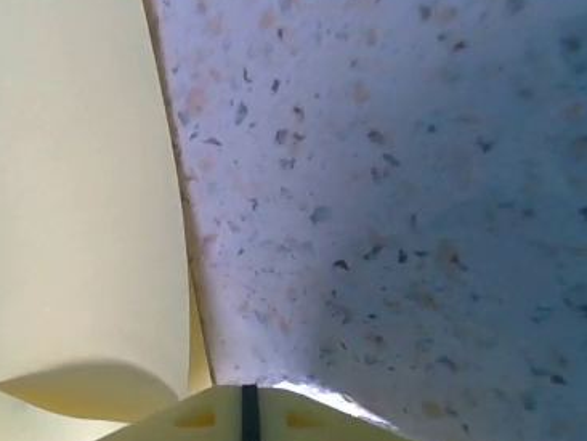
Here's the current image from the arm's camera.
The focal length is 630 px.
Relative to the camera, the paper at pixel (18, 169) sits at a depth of 0.13 m.
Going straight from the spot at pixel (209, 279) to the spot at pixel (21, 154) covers 0.05 m.
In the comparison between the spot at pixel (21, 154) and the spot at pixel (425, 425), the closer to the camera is the spot at pixel (425, 425).
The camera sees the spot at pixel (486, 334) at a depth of 0.09 m.
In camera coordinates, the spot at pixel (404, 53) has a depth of 0.09 m.
